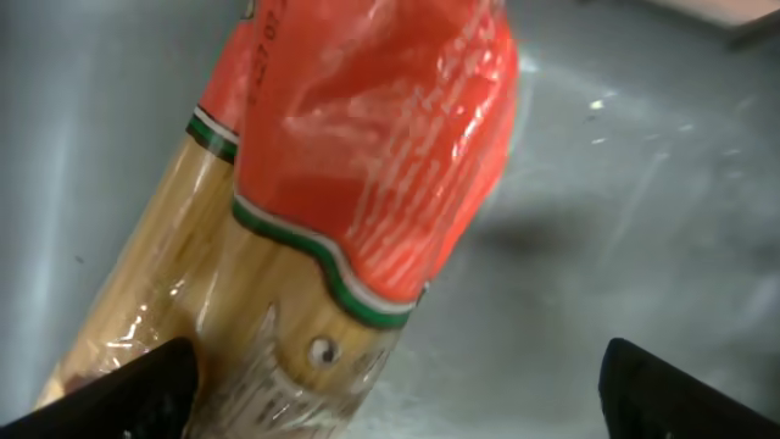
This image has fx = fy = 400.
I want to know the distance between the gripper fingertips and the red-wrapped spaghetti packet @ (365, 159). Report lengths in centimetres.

4.9

